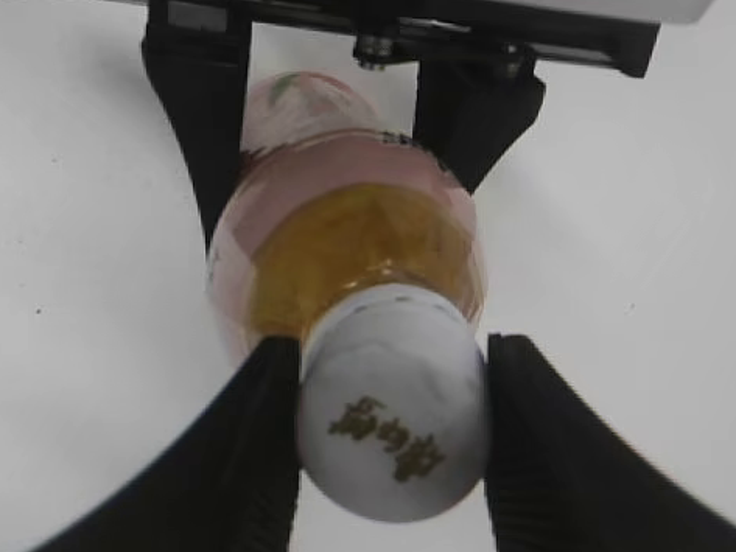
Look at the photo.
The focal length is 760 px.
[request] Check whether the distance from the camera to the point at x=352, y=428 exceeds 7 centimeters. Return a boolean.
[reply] true
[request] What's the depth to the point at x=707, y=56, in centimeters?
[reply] 39.7 centimeters from the camera.
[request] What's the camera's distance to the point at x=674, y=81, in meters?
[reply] About 0.390 meters.
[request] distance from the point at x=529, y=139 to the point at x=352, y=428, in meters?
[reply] I get 0.279 meters.
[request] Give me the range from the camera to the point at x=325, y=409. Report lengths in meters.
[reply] 0.108 meters or so.
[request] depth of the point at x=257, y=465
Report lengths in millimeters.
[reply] 91 millimeters, roughly.
